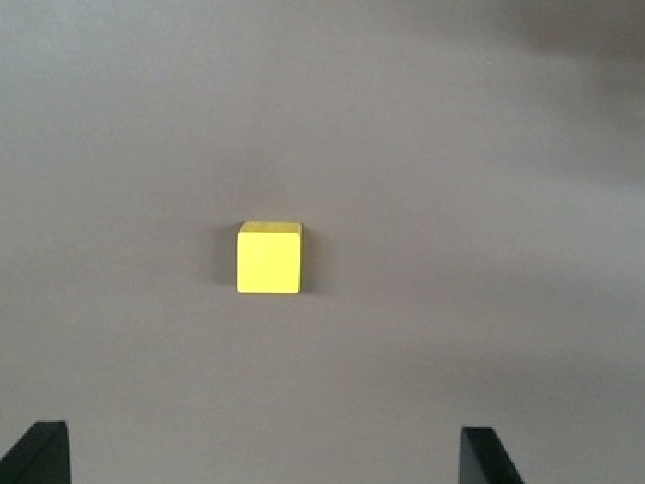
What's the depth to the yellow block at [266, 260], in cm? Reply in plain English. About 52.6 cm.
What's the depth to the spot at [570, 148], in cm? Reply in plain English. About 55.9 cm.
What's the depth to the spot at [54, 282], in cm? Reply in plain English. About 57.8 cm.
